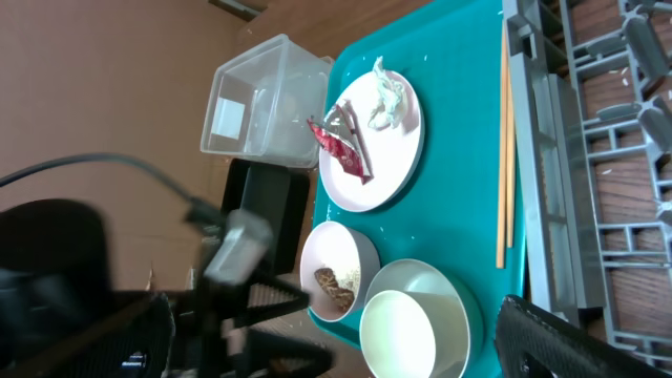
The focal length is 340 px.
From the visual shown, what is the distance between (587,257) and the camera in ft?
0.742

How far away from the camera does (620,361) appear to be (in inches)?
2.33

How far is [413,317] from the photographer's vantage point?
0.266 metres

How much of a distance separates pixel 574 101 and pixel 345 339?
347 millimetres

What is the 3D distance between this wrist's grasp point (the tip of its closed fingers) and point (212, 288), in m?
0.170

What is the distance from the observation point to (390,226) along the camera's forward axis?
41.1cm

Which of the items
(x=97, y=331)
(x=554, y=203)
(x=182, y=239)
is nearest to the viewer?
(x=97, y=331)

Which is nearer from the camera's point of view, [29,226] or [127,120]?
[29,226]

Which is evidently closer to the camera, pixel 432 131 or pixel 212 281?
pixel 212 281

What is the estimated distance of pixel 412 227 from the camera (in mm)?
386

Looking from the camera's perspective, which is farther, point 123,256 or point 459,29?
point 123,256

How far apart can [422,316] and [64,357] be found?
24.0cm

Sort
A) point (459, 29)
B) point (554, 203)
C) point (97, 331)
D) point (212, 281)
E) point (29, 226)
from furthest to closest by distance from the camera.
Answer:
point (459, 29) > point (212, 281) > point (554, 203) > point (29, 226) > point (97, 331)

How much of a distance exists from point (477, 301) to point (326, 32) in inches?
19.68

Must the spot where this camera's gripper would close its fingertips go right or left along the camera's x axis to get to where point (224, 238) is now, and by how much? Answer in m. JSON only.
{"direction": "left", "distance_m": 0.074}

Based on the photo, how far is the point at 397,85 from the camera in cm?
40.7

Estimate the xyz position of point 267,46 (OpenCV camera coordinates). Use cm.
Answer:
(-10.5, -22.5, 54.3)

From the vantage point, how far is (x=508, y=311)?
89mm

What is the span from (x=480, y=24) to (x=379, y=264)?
0.288 m

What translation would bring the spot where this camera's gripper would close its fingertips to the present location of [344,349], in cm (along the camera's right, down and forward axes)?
(1.6, 17.5, 34.5)

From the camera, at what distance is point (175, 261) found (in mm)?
951

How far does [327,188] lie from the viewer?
48.9 cm

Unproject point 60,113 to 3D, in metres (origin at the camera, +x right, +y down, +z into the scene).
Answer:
(-0.610, -0.165, 0.754)

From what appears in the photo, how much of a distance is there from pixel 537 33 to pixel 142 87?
89.0cm

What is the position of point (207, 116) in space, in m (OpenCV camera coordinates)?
(-0.269, -0.153, 0.727)

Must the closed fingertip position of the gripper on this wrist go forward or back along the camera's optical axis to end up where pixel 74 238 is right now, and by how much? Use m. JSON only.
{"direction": "forward", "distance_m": 0.090}

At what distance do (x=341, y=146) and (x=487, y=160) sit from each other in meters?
0.185
